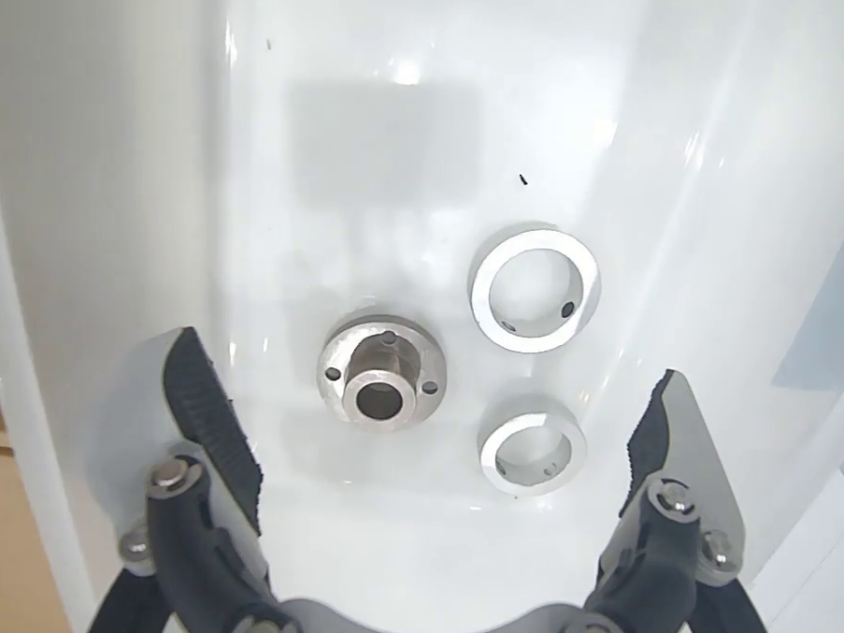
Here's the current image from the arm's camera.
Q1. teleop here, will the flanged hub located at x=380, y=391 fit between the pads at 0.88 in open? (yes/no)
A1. no

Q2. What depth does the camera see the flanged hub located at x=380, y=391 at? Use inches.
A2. 7.3

